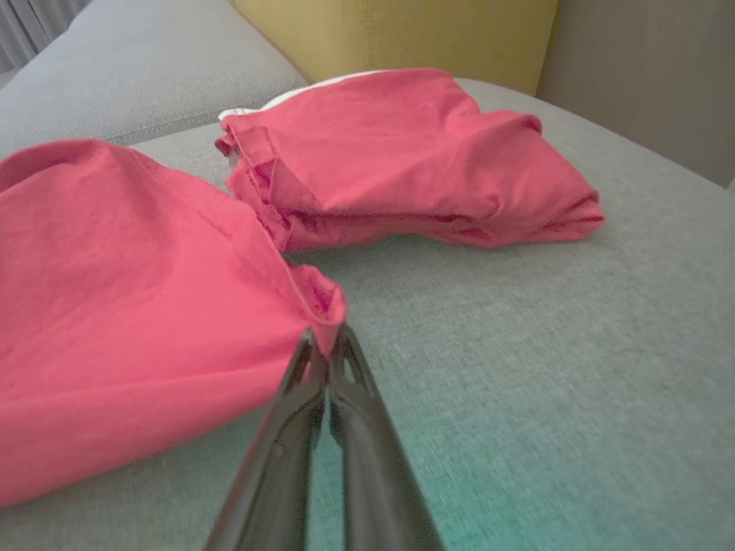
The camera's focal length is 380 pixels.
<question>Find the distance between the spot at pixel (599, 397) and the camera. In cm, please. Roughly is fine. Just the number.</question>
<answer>14</answer>
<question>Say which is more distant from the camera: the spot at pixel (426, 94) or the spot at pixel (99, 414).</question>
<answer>spot at pixel (426, 94)</answer>
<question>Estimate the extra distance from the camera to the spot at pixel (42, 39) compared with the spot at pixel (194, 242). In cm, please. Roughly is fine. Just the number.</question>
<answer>233</answer>
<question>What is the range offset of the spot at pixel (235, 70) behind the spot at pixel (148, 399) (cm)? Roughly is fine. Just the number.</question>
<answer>45</answer>
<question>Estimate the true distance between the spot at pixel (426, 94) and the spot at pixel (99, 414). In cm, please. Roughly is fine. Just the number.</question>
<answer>25</answer>
